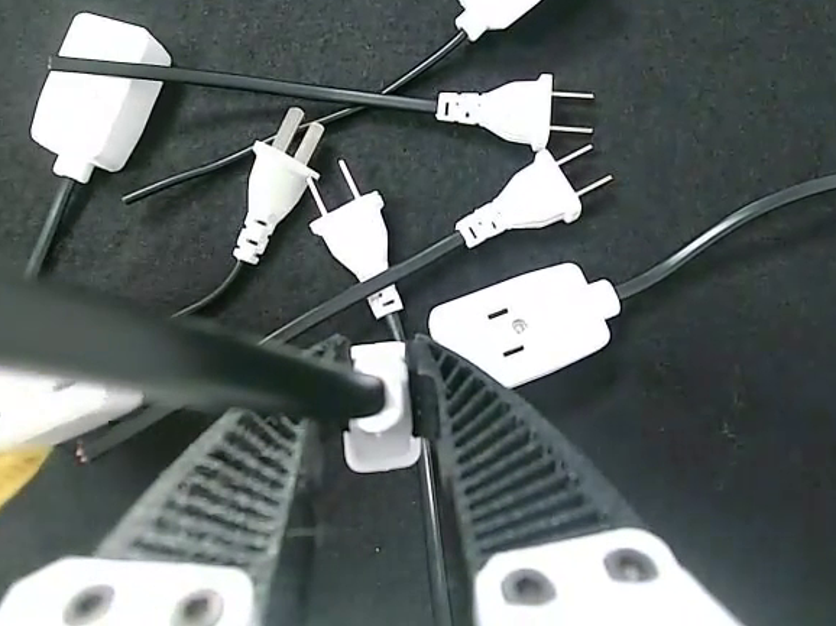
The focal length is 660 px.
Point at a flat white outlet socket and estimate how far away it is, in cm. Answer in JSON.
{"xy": [527, 317], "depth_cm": 19.5}
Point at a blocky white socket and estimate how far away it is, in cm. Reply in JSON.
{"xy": [101, 109], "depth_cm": 22.2}
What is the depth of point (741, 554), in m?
0.194
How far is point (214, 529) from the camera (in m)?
0.084
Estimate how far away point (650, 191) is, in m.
0.221
